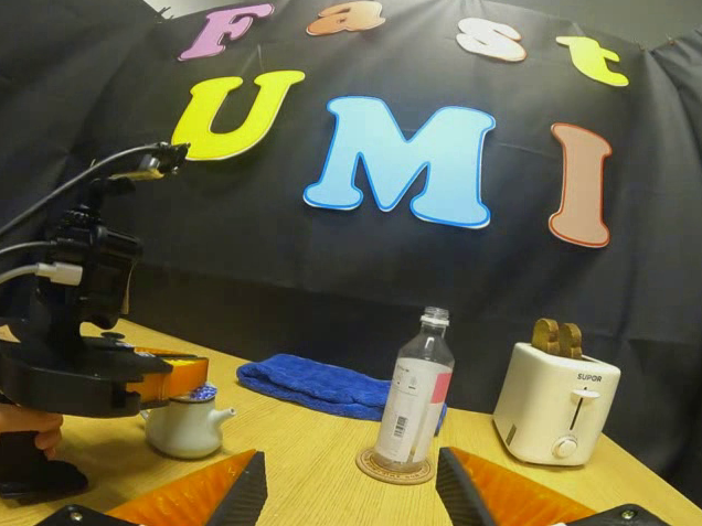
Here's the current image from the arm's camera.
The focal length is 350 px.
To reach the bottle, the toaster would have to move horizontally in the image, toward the left.
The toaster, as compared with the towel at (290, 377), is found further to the right in the image.
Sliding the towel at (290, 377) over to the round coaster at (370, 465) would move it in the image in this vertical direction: down.
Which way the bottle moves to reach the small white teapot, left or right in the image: left.
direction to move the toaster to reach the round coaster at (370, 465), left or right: left
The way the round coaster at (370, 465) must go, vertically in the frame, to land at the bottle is up.
